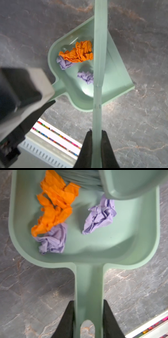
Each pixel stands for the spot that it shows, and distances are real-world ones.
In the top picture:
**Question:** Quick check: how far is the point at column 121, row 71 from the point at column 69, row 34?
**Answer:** 12.0 cm

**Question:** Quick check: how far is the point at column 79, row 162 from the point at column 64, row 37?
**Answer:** 17.6 cm

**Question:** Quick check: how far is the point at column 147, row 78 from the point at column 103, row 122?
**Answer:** 13.7 cm

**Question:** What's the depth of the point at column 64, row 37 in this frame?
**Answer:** 18.2 cm

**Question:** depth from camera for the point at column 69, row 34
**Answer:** 18.1 cm

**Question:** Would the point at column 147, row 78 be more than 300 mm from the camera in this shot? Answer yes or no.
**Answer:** No

